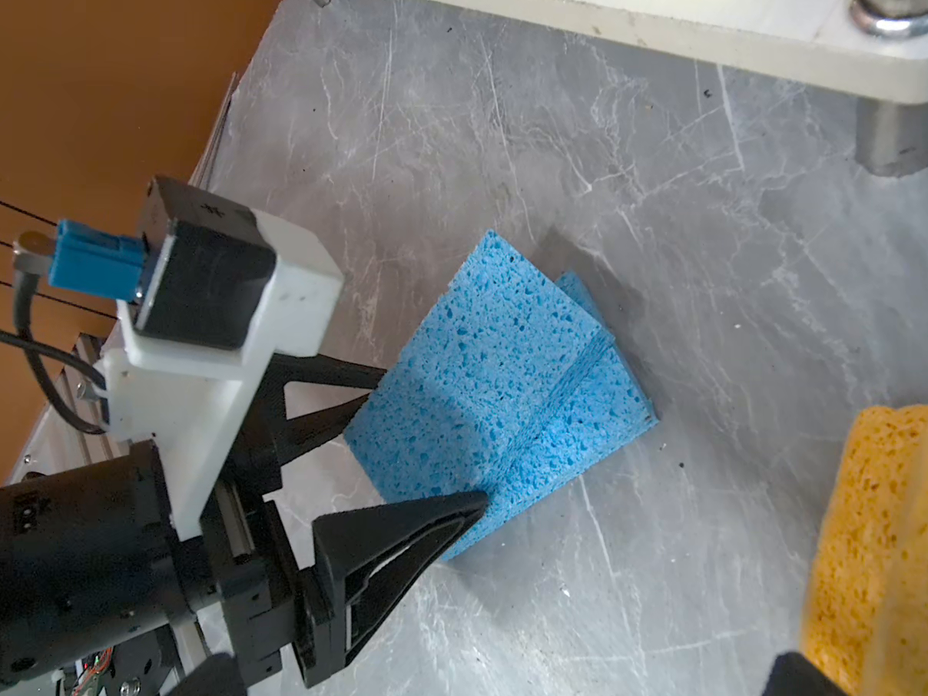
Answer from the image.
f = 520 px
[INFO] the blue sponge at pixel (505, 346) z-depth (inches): 9
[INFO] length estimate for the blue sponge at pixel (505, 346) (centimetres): 12
